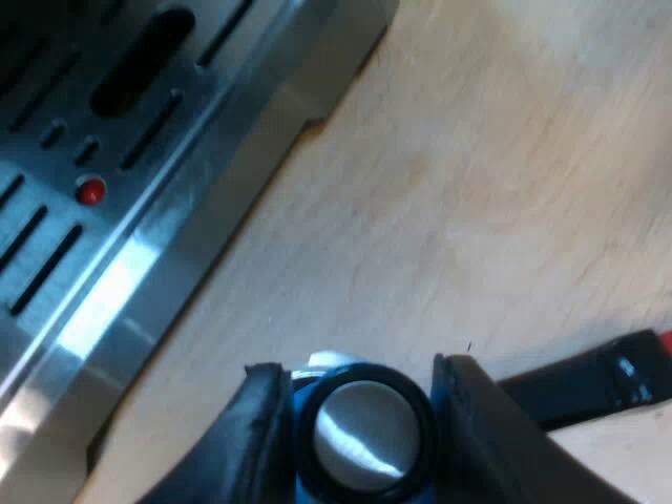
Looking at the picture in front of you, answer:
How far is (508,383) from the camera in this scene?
0.711 feet

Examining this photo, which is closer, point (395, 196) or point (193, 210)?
point (193, 210)

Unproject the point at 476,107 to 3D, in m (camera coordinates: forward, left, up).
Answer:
(0.293, -0.060, 0.074)

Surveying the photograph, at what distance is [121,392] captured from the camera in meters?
0.227

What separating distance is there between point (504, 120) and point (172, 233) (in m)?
0.158

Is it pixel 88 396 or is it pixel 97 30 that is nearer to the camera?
pixel 88 396

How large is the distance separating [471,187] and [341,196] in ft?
0.187

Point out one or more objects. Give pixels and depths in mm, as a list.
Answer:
- blue tamper [362, 436]: 104 mm
- handle [588, 380]: 217 mm

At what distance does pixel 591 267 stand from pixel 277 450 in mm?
200

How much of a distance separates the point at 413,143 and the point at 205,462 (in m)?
0.226

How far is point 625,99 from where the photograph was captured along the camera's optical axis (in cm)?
28.9

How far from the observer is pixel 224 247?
27.5 centimetres

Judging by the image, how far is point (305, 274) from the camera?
0.268 m

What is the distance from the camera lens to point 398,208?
277 mm

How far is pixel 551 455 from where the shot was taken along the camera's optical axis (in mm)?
82

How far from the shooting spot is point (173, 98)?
0.236m

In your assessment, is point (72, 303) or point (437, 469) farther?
point (72, 303)

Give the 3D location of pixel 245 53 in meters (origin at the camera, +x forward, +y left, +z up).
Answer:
(0.240, 0.037, 0.081)
